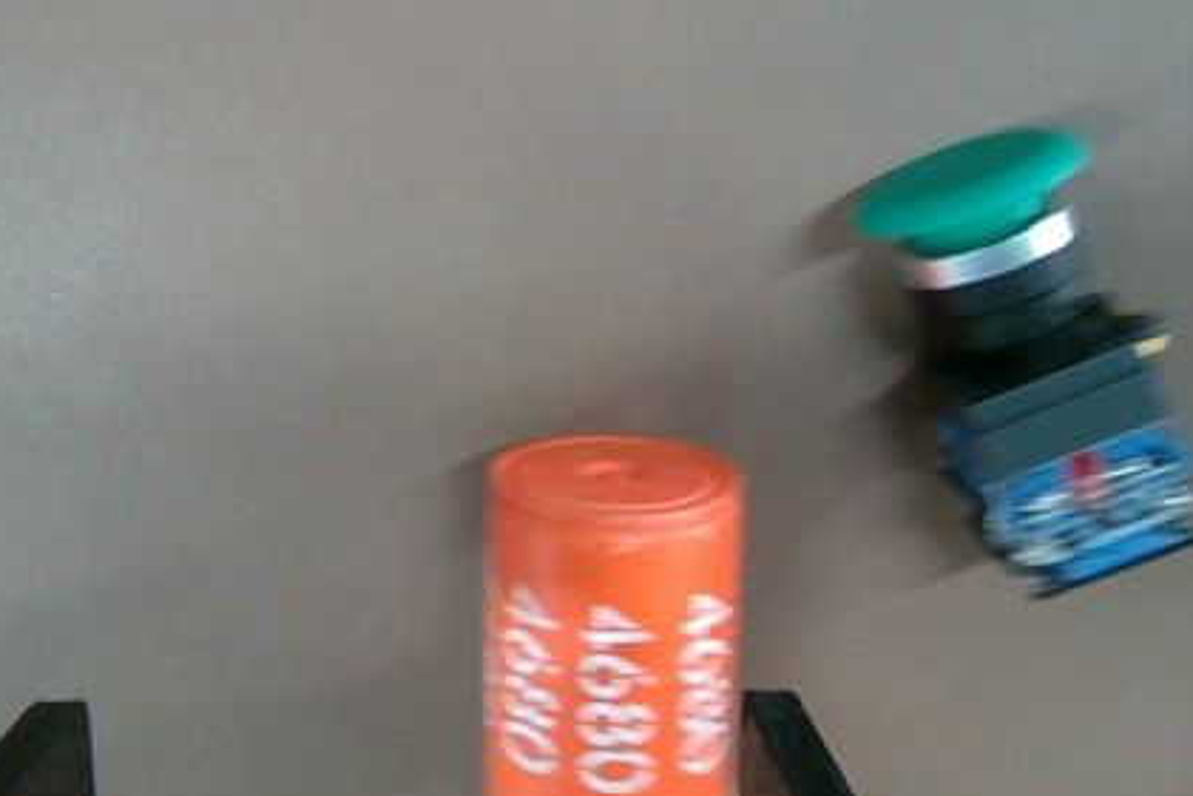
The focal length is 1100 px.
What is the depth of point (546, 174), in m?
0.217
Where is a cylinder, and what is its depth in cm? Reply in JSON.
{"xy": [614, 723], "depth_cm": 18.9}
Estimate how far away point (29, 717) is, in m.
0.142
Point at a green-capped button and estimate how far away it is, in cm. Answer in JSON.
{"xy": [1021, 356], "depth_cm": 19.6}
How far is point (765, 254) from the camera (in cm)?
21.6
